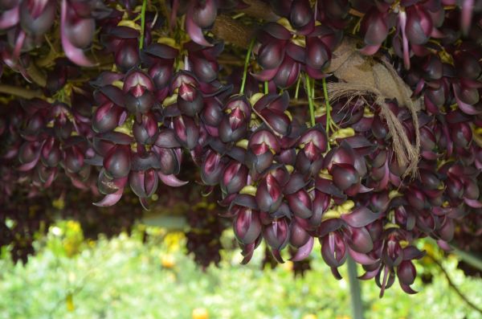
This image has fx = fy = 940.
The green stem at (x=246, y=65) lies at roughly 87.4 centimetres from the camera.
